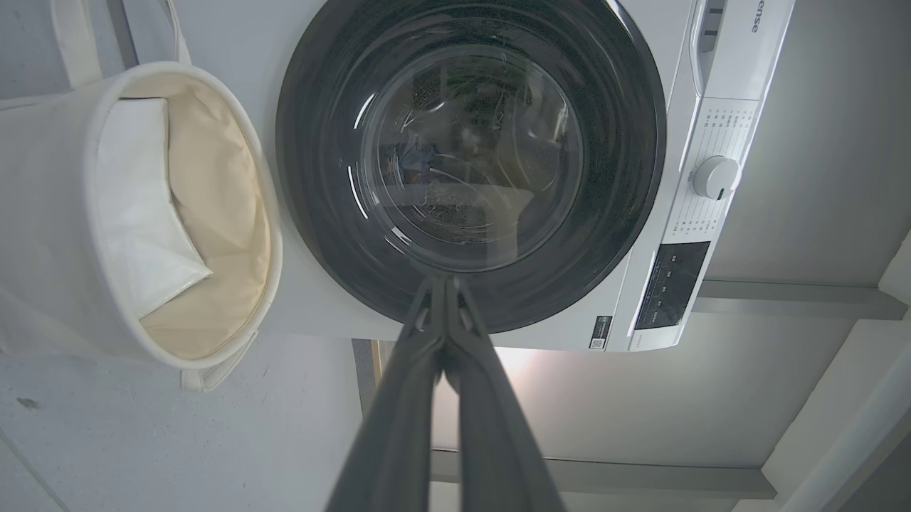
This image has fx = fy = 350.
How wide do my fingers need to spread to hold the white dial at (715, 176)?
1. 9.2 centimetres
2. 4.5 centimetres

2

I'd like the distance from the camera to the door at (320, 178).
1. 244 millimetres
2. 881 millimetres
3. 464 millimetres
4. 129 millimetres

3

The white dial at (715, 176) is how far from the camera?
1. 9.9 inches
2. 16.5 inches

2

